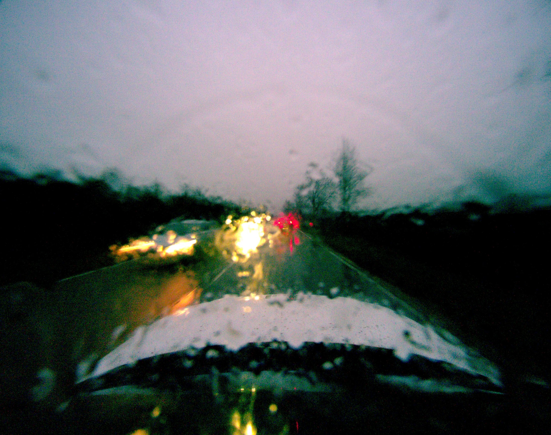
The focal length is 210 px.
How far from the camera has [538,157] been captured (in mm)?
4629

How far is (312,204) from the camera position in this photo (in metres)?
34.3

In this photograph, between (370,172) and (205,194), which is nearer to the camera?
(370,172)

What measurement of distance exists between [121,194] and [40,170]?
442 cm

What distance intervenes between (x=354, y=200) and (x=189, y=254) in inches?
667

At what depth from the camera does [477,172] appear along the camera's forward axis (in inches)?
258

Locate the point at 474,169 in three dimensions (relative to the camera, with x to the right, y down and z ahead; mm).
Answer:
(6318, -1502, 6685)

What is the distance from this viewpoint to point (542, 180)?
189 inches

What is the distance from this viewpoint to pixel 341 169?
768 inches

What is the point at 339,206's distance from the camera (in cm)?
1978

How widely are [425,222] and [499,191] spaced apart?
2721 millimetres

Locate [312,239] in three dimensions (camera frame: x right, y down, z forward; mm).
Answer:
(2330, 1587, 14561)

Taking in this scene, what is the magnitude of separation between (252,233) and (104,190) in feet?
56.3

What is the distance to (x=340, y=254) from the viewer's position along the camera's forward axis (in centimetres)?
844

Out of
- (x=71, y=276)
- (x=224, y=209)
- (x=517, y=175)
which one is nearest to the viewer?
(x=71, y=276)

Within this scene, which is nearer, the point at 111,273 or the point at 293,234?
the point at 111,273

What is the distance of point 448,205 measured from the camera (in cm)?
748

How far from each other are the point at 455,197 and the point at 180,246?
32.6 ft

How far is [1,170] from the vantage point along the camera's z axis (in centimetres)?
811

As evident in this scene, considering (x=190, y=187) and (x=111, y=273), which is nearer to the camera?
(x=111, y=273)

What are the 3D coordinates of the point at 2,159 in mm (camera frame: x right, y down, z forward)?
(-10913, -2204, 8123)

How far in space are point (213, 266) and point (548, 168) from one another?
8833mm

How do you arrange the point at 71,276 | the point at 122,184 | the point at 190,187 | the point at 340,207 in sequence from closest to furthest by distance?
1. the point at 71,276
2. the point at 122,184
3. the point at 340,207
4. the point at 190,187
